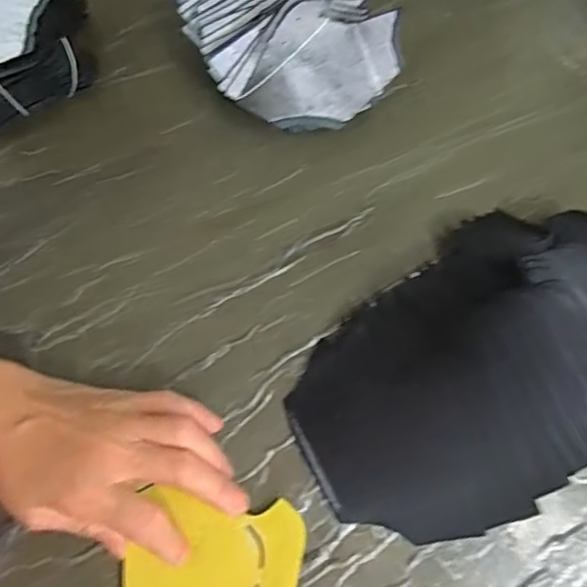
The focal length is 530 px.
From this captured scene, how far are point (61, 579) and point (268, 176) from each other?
28.8 cm

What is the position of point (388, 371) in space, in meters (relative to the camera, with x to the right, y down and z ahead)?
(0.061, 0.044, 0.355)

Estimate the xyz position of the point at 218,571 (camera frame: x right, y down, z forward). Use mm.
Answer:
(-42, 151, 351)

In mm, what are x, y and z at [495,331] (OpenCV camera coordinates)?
(124, 19, 337)

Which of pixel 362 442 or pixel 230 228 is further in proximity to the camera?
pixel 230 228

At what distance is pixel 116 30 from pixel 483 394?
43.3 centimetres

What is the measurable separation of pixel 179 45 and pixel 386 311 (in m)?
0.303

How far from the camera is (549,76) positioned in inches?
18.23

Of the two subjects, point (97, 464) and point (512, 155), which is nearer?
point (97, 464)

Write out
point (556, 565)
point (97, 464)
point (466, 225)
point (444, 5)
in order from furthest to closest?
point (444, 5) → point (466, 225) → point (556, 565) → point (97, 464)

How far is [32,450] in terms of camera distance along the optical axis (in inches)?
12.83

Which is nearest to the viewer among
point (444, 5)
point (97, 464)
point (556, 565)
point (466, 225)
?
point (97, 464)

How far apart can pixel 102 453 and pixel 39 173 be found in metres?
0.230

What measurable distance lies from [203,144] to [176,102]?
50 millimetres

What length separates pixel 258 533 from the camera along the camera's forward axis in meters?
0.356

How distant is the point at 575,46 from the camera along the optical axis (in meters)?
0.477

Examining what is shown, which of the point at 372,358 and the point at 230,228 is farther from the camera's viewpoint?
the point at 230,228

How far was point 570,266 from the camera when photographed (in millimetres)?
356

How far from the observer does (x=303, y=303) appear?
402 mm

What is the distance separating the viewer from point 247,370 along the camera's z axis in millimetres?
387

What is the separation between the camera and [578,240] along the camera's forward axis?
37.6 centimetres

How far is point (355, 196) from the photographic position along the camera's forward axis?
1.397ft
